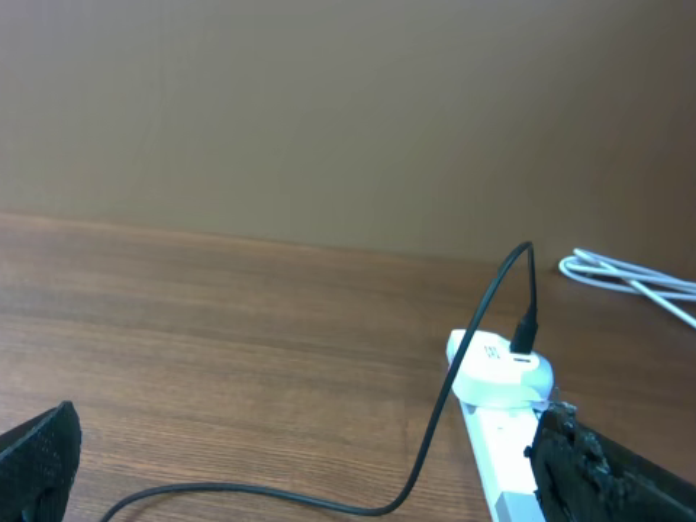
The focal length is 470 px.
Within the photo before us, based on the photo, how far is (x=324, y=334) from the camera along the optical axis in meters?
0.454

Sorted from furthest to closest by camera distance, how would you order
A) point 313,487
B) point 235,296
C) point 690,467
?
point 235,296 > point 690,467 > point 313,487

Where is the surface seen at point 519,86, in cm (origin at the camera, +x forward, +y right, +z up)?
(56.3, 19.9, 20.4)

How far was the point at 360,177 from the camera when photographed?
0.607 metres

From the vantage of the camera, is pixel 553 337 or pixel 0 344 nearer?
pixel 0 344

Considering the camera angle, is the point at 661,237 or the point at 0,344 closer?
the point at 0,344

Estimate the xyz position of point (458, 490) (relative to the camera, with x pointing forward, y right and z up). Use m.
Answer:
(0.313, 0.072, -0.150)

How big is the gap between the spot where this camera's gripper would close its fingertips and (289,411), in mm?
276

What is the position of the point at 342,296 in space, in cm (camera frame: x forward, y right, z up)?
(52.7, -0.7, -4.0)

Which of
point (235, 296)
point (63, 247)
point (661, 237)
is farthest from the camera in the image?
point (661, 237)

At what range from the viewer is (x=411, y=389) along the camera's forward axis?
399 mm

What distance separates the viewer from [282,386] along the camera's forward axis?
1.242ft

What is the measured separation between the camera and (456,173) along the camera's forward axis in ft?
1.993

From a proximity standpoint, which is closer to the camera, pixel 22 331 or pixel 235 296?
pixel 22 331

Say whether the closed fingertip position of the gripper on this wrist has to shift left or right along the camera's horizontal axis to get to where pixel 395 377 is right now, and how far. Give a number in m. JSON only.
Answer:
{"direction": "right", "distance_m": 0.048}

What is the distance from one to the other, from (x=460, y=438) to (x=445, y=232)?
336 millimetres

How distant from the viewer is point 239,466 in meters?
0.303

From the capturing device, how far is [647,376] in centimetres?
47.0

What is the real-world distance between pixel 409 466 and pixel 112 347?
0.861ft

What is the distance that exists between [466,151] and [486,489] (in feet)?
1.326

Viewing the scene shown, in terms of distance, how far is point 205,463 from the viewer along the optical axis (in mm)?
301

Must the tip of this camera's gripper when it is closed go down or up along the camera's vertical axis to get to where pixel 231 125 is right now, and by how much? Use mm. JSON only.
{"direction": "up", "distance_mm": 203}

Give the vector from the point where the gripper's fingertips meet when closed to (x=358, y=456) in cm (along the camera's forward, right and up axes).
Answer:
(23.3, 1.6, -10.1)

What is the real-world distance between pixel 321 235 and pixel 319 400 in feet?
1.006

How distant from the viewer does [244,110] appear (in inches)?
22.25

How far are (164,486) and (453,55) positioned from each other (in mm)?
514

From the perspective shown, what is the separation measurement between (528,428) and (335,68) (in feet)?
1.391
